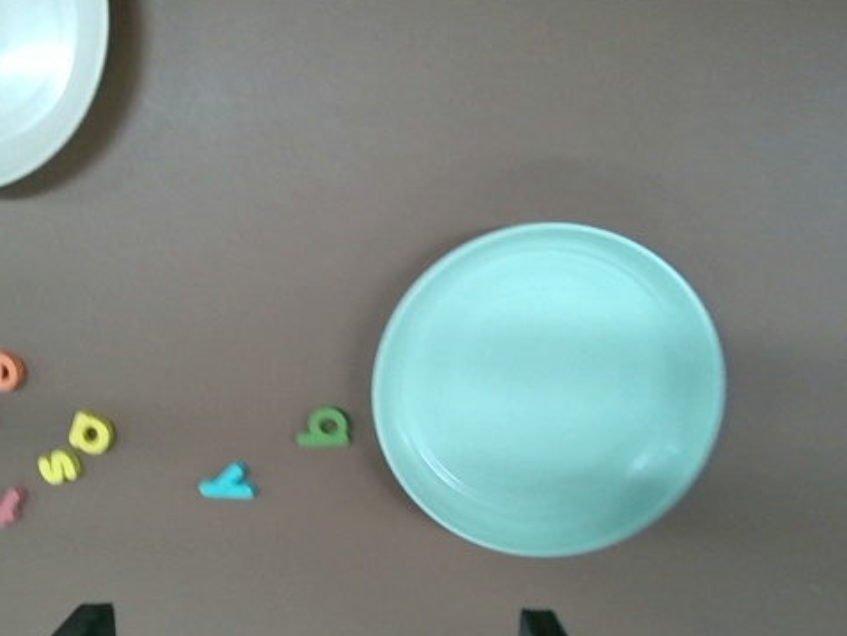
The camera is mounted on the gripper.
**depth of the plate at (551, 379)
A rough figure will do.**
about 16 inches

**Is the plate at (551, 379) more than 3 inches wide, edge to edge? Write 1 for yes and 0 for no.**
1

